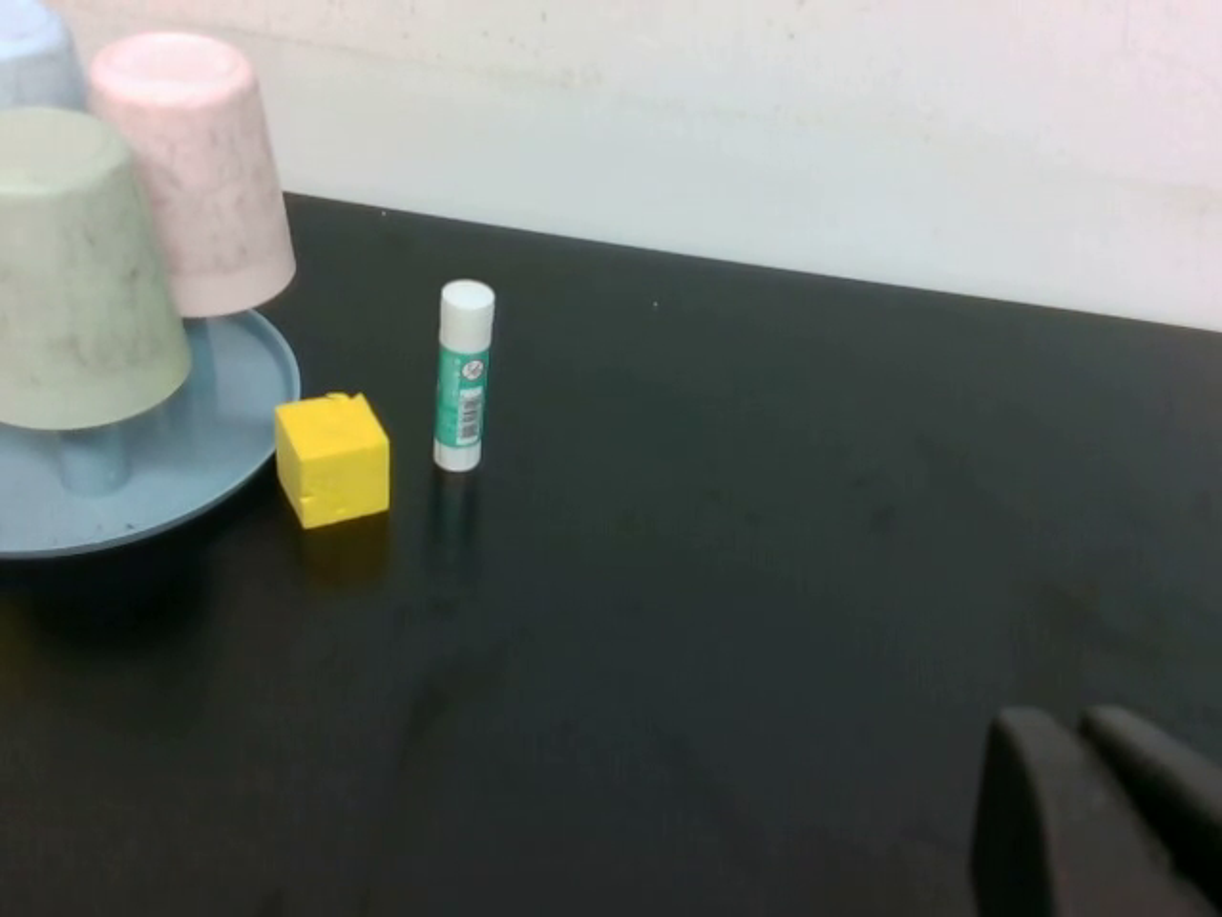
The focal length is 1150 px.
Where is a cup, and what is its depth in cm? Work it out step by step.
Pixel: (77, 268)
Endpoints: (95, 119), (95, 426)
Size in the image = 426 - 119 = 307 px
Real size ≈ 8.0 cm
Depth = focal length × real size / size in the image = 1150 × 8.0 / 307 = 30.0 cm
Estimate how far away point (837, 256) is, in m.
0.555
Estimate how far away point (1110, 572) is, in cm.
42.7
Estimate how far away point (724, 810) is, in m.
0.325
